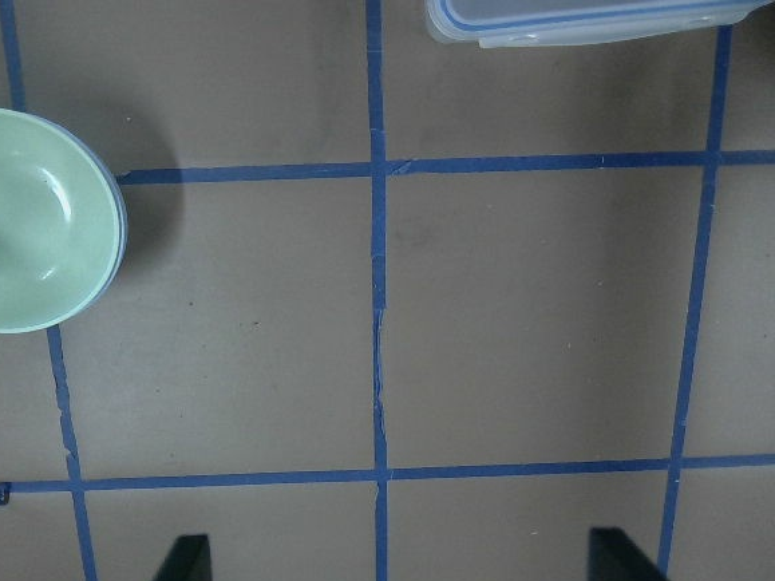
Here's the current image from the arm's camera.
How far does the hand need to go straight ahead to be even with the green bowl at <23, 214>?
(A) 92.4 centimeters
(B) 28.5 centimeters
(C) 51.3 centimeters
(B)

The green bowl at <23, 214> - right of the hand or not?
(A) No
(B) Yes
(A)

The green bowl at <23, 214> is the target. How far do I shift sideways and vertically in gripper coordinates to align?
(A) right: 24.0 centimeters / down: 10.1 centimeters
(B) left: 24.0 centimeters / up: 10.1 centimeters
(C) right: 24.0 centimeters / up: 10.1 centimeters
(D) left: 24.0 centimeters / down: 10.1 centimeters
(B)

